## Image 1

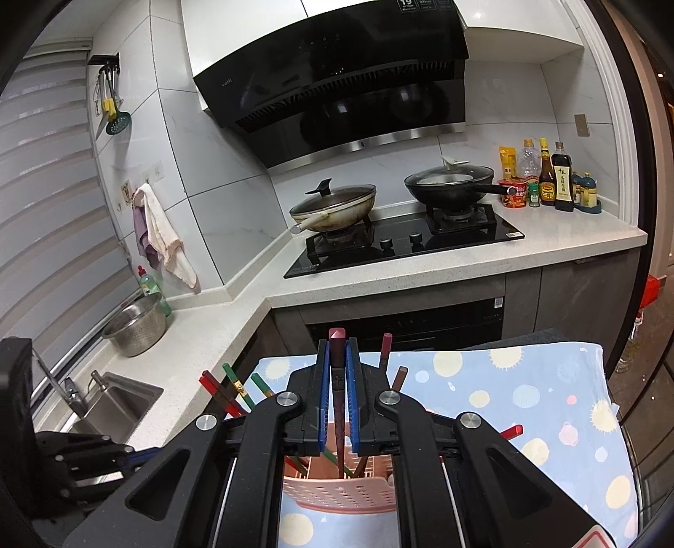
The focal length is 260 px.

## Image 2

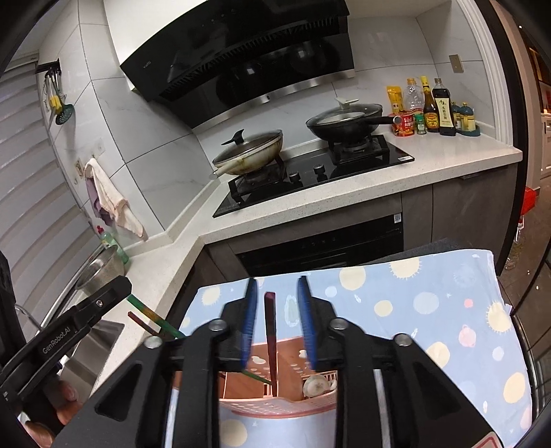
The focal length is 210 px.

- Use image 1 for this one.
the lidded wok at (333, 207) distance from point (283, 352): 48.3 centimeters
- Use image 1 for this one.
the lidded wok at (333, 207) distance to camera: 79.2 centimeters
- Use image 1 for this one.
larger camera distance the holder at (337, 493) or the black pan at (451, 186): The black pan
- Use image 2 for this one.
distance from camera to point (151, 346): 6.1 centimeters
